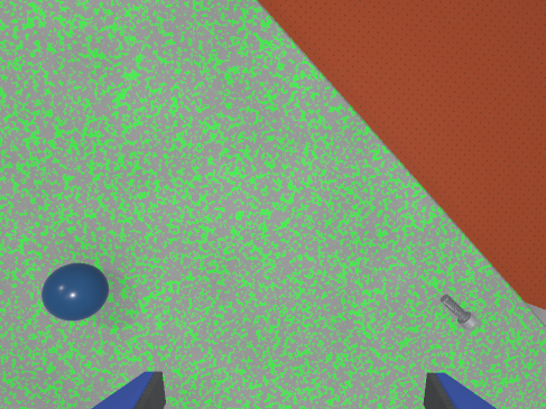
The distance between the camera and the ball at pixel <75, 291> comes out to 228 mm.
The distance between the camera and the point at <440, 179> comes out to 1084 mm.
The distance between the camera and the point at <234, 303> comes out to 269 mm.
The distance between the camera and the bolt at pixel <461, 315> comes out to 264 mm.
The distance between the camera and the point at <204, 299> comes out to 268 mm.
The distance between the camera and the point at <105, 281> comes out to 249 mm.
